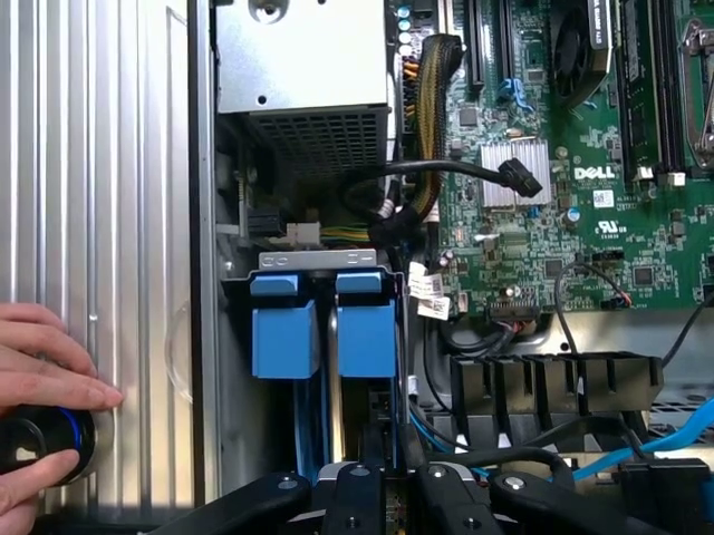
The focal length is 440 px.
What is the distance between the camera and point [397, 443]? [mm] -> About 158 mm.
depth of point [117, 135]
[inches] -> Around 13.6 in.
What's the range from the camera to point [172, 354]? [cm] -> Its depth is about 33.1 cm.
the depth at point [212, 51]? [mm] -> Somewhere near 160 mm.
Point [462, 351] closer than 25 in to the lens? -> yes
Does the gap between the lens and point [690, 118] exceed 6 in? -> yes
